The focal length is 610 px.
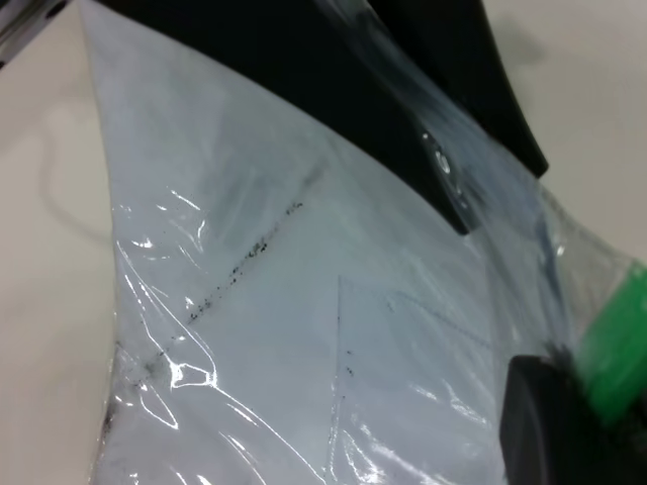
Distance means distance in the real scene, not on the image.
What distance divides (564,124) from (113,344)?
21.8cm

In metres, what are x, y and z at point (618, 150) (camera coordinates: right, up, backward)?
(0.118, 0.038, -0.244)

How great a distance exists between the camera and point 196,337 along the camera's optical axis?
278mm

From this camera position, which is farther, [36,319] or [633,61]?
[36,319]

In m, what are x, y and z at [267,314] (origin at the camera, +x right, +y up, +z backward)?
(-0.022, -0.030, -0.271)

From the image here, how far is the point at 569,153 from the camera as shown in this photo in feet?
0.813

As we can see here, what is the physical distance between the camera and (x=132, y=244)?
0.293m

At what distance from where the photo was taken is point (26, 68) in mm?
317

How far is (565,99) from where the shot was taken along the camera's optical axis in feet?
0.823

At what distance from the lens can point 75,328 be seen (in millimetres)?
291

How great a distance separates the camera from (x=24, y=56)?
319 millimetres

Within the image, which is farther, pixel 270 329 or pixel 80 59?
pixel 80 59

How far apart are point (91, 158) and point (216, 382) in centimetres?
12.6

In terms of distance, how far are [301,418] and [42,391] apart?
12.6 cm

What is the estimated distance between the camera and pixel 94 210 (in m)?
0.298

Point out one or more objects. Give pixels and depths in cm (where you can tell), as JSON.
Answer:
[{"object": "green strip", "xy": [622, 345]}, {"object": "bag", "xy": [303, 333], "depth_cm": 26.5}]

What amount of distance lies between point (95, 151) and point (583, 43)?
0.226m
